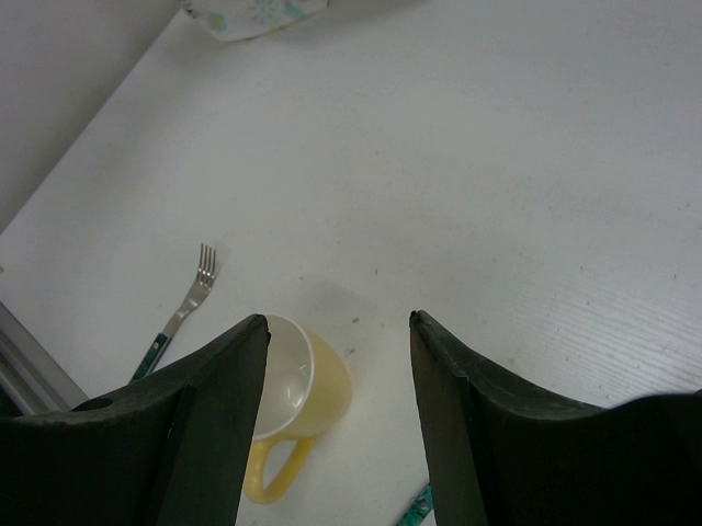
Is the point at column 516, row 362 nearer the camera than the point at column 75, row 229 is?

yes

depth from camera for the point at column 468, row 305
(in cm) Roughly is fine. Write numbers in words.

thirty-four centimetres

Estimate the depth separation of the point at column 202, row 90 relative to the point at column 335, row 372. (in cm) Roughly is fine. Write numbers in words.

twenty-six centimetres

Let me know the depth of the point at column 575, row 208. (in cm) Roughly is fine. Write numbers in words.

thirty-four centimetres

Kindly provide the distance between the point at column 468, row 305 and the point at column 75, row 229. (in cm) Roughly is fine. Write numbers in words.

fifty centimetres

